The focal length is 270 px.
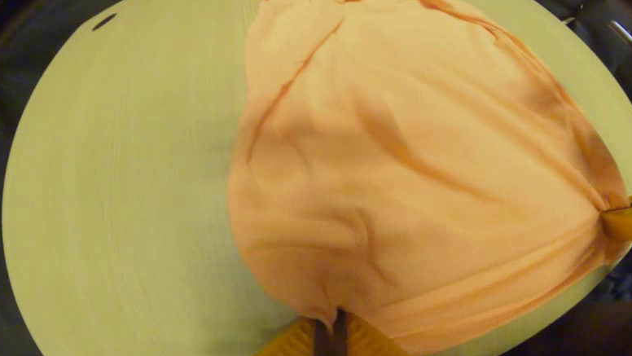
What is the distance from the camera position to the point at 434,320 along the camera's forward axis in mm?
134

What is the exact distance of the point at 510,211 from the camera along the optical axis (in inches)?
5.81

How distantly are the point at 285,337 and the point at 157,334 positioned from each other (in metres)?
0.117

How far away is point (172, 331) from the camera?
0.132 m

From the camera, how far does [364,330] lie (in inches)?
4.04

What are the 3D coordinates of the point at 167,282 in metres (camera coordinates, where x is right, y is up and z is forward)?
(-0.102, -0.076, 0.142)

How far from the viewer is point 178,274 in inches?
5.64

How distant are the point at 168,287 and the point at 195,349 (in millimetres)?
54

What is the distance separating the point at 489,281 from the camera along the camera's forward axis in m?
0.138

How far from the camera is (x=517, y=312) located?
0.443ft

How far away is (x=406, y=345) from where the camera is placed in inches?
5.19

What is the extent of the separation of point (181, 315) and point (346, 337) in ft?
0.378

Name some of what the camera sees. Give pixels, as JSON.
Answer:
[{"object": "orange shirt", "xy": [395, 151]}]

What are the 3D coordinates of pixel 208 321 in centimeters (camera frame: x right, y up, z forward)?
(-7.2, -10.3, 13.5)

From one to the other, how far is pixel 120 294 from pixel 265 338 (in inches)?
4.83
